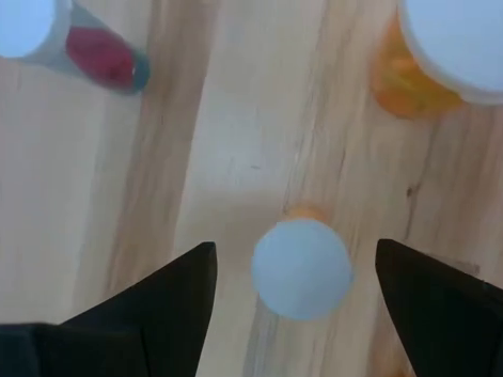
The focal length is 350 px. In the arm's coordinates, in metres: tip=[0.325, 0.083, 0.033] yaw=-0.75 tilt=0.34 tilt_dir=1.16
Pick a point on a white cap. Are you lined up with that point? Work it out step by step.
White cap: pixel (303, 266)
Spot straight below the gripper: (294, 256)
Error right in the image ≈ 0.003 m
Error up in the image ≈ 0.001 m
Image right, in the arm's axes = (cos(yaw), sin(yaw)) = (cos(-0.75), sin(-0.75)) = (0.732, -0.682)
Image up, in the arm's axes = (-sin(yaw), cos(yaw)) = (0.682, 0.732)
Move = error right · image right + error up · image up = 0.003 · (0.732, -0.682) + 0.001 · (0.682, 0.732) = (0.003, -0.001) m
New position = tip + move = (0.325, 0.083) + (0.003, -0.001) = (0.328, 0.082) m
Distance to move = √(0.003² + (-0.001)²) = 0.003 m
Lined up (within 0.02 m)? 0.003 < 0.02, so yes
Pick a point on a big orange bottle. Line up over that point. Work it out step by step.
Big orange bottle: pixel (483, 43)
Spot straight below the gripper: (294, 256)
Error right in the image ≈ 0.044 m
Error up in the image ≈ 0.054 m
Image right, in the arm's axes = (cos(yaw), sin(yaw)) = (cos(-0.75), sin(-0.75)) = (0.732, -0.682)
Image up, in the arm's axes = (-sin(yaw), cos(yaw)) = (0.682, 0.732)
Move = error right · image right + error up · image up = 0.044 · (0.732, -0.682) + 0.054 · (0.682, 0.732) = (0.069, 0.010) m
New position = tip + move = (0.325, 0.083) + (0.069, 0.010) = (0.394, 0.093) m
Distance to move = √(0.069² + 0.010²) = 0.070 m
Lined up before moving (within 0.02 m)? 0.070 ≥ 0.02, so no
